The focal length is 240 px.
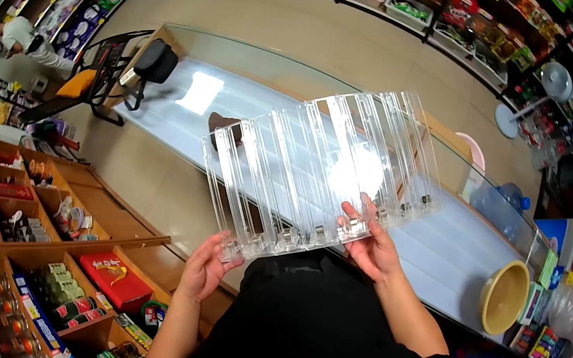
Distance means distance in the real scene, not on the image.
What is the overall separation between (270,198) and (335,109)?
22.0 cm

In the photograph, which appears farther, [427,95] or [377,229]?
[427,95]

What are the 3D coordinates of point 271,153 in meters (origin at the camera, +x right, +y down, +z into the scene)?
(-0.030, -0.051, 0.471)

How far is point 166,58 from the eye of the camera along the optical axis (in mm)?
690

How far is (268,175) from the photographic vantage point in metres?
0.473

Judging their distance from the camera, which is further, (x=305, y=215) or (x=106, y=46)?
(x=106, y=46)

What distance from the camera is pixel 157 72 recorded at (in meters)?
0.680

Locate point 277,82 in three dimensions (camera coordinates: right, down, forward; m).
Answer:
(-0.033, -0.404, 0.934)

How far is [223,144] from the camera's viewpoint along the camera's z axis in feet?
1.616

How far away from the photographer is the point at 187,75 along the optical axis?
3.163 feet

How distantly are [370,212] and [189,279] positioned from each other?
387 millimetres

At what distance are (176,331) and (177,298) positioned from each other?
73 millimetres

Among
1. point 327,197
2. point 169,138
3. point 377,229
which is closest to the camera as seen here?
point 377,229

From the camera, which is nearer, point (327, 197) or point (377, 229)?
point (377, 229)

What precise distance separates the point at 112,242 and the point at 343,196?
4.060ft

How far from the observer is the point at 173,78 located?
0.958 meters

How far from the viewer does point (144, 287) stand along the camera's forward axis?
2.965ft

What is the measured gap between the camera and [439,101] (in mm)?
1659

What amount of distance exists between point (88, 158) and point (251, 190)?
243.0 centimetres

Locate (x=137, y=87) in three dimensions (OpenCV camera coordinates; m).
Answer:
(-0.561, -0.362, 0.732)

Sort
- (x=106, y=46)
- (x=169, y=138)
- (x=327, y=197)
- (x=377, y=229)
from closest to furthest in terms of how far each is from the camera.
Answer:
(x=377, y=229)
(x=327, y=197)
(x=169, y=138)
(x=106, y=46)

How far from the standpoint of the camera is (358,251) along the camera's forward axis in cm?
46.3

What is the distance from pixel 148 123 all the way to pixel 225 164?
0.554 meters
